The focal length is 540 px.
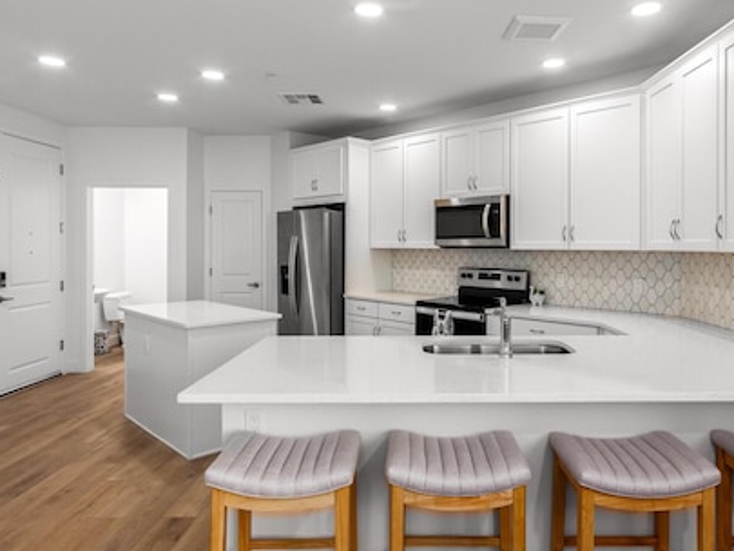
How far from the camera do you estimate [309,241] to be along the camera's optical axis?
515 centimetres

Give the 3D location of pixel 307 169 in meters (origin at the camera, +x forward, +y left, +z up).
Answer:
(5.48, 0.59, 1.09)

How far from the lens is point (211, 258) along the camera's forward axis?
603 cm

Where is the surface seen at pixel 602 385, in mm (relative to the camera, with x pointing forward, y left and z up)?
(1771, -799, -369)

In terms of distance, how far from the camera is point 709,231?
246 cm

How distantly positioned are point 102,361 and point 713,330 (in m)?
6.32

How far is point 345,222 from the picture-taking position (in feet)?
16.8

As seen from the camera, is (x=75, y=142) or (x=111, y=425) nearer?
(x=111, y=425)

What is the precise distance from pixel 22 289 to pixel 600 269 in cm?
508

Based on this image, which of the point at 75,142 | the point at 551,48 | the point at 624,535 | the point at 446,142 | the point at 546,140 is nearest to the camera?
the point at 624,535

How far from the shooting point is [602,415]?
6.56 ft

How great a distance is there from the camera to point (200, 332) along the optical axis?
3525 millimetres

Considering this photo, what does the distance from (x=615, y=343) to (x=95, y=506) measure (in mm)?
2799

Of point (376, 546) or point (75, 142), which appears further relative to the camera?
point (75, 142)

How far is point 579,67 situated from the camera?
11.5 feet

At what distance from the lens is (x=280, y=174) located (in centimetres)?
581

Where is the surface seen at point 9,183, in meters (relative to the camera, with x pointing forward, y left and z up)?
(5.04, 3.15, 0.83)

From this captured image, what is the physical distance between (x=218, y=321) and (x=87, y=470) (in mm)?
1155

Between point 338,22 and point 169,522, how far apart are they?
8.92 feet

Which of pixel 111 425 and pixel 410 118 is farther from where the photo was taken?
pixel 410 118

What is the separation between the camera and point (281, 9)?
2741 millimetres

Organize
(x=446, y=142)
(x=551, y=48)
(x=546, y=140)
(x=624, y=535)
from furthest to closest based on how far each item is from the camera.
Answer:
(x=446, y=142)
(x=546, y=140)
(x=551, y=48)
(x=624, y=535)

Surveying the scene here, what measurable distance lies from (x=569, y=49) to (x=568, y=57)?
14cm
